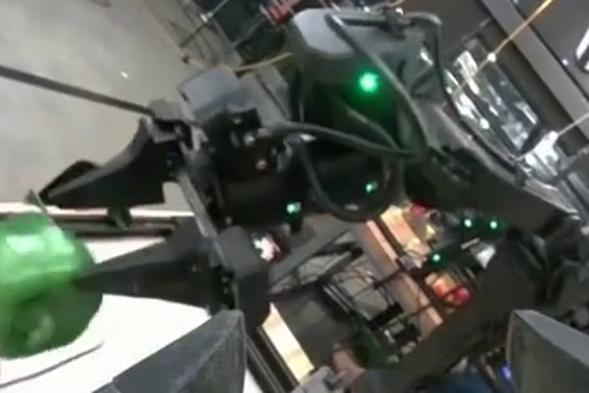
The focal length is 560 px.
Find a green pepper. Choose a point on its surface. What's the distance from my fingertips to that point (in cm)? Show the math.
Where the fingertips would meet: at (377, 339), depth ≈ 11.0 cm
Green pepper: at (19, 308), depth ≈ 29.0 cm
Forward = object depth − fingertip depth = 29.0 − 11.0 = 18.0 cm
Right of the fingertips ≈ -17.2 cm
Down from the fingertips ≈ 1.6 cm
Total distance = √(forward² + right² + down²) = √(18.0² + (-17.2)² + 1.6²) = 24.9 cm
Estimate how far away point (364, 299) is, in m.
3.030
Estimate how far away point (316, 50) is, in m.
0.308
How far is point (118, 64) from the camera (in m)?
3.100
